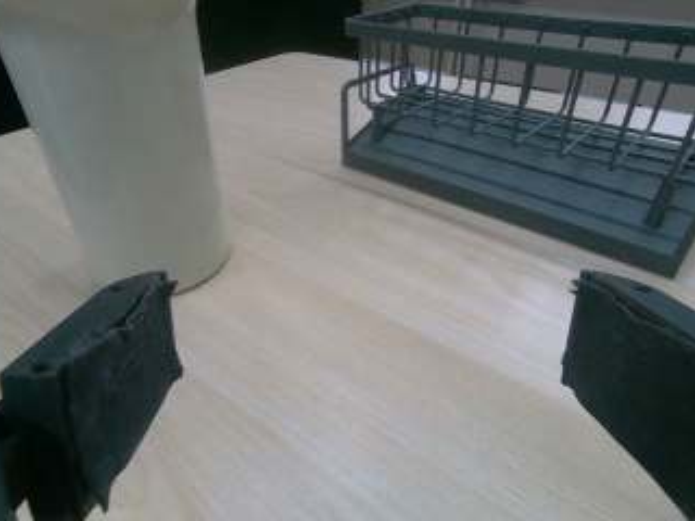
Is the tumbler near (127, 142) more than 40 cm from where the picture was taken? -> no
How far back from the lens is the spot at pixel (133, 85)? -> 18.2 cm
What's the z-distance of the spot at pixel (463, 218) from the camera? -> 30.8 cm
